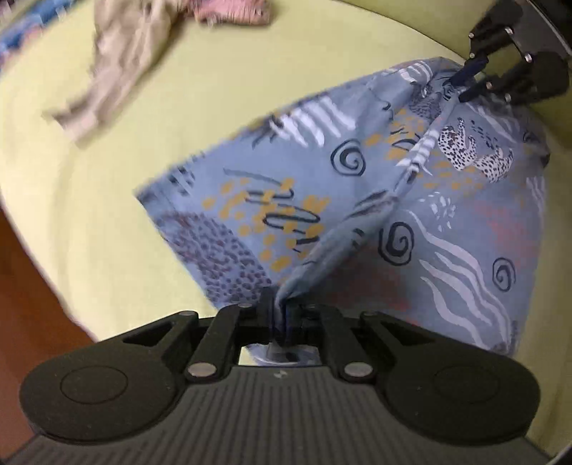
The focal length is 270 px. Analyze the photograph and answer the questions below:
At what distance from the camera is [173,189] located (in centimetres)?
19.4

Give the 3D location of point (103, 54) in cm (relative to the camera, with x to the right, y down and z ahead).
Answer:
(-22.5, -22.5, 22.0)

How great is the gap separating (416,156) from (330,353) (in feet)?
0.651

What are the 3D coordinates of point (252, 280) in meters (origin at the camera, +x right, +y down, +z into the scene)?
(-0.020, 0.032, 0.178)

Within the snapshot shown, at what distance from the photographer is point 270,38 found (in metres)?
0.256

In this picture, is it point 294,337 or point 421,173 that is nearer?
point 294,337

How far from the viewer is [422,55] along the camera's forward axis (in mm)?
268

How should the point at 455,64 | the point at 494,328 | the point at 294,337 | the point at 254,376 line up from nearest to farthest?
the point at 254,376 < the point at 294,337 < the point at 494,328 < the point at 455,64

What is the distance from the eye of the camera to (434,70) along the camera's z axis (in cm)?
23.8

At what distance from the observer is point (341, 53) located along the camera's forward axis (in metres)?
0.252

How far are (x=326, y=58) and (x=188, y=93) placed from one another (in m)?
0.153

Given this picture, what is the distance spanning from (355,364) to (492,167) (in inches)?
10.37

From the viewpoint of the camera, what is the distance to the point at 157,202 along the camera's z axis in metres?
0.191

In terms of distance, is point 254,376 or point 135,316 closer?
point 254,376

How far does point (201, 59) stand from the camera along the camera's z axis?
0.793 feet

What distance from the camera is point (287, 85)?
23.0 centimetres

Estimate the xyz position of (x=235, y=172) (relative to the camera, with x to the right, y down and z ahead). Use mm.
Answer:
(-36, -47, 200)

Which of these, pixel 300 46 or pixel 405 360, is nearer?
pixel 405 360

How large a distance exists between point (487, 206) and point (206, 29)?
38.3 centimetres

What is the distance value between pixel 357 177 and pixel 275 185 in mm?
65

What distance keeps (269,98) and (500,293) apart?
0.276 metres

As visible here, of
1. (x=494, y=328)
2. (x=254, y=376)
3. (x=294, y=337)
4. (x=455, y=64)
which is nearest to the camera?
(x=254, y=376)

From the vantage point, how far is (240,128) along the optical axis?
213mm
